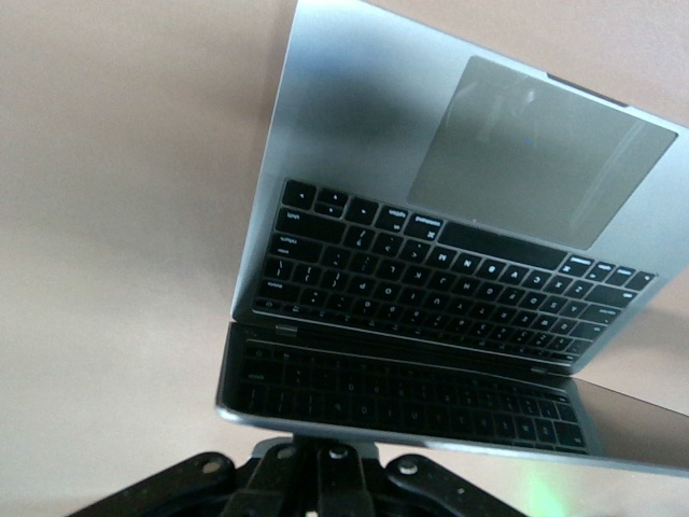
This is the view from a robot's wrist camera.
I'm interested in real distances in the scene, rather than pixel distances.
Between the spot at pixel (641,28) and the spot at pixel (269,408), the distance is 26.4 cm.
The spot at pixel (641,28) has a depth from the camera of 20.3 cm.
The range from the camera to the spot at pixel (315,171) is 23.0 cm.
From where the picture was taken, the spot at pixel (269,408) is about 21.1 cm away.
